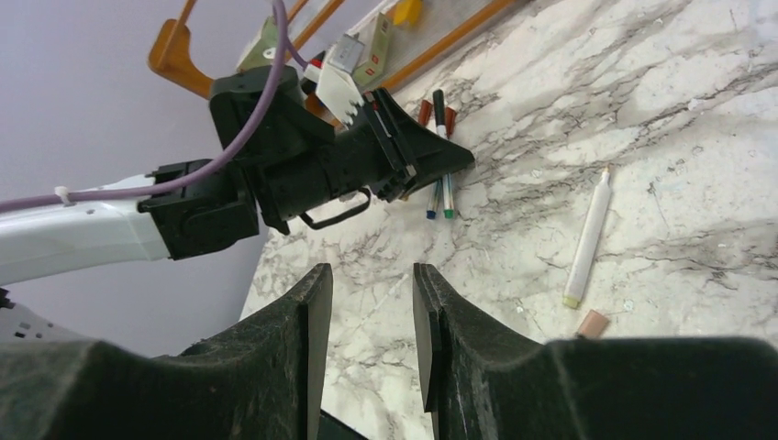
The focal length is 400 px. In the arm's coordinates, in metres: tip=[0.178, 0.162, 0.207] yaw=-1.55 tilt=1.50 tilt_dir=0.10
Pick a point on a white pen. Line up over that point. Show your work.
White pen: at (598, 206)
Where the gripper would land: (607, 360)
Gap right in the picture ~ 0.029 m (measured in the arm's xy plane; from this camera angle, the point appears left of the landing spot)
Gap up in the picture ~ 0.106 m
Picture right, in the arm's axes = (cos(yaw), sin(yaw)) = (cos(-1.55), sin(-1.55)) = (0.021, -1.000)
Picture up, in the arm's axes = (-sin(yaw), cos(yaw)) = (1.000, 0.021)
Move = gap right * picture right + gap up * picture up = 0.029 * (0.021, -1.000) + 0.106 * (1.000, 0.021) = (0.107, -0.027) m
New position = tip + move = (0.178, 0.162) + (0.107, -0.027) = (0.285, 0.135) m
Length of the move = sqrt(0.107**2 + (-0.027)**2) = 0.110 m
Lined up already (within 0.02 m)? 0.110 >= 0.02, so no
